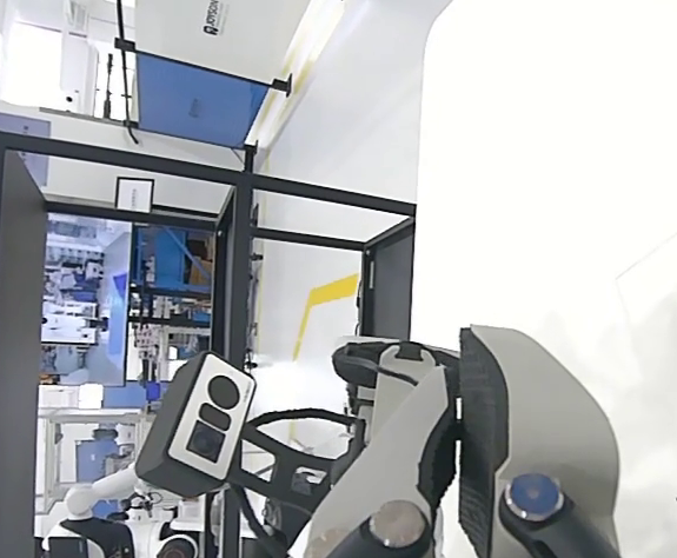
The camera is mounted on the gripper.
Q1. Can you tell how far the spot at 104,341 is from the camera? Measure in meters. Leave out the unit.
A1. 4.84

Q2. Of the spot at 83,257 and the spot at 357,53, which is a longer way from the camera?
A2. spot at 83,257

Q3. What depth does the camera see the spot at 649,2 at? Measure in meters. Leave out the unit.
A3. 0.35

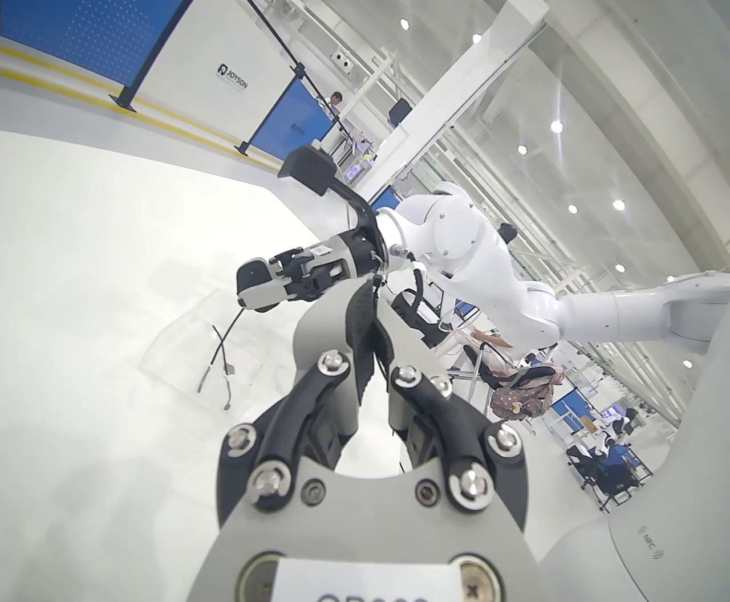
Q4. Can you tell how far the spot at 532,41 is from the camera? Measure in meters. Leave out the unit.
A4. 2.70

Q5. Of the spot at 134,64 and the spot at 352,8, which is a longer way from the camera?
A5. spot at 352,8

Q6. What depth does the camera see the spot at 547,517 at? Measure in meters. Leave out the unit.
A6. 2.17

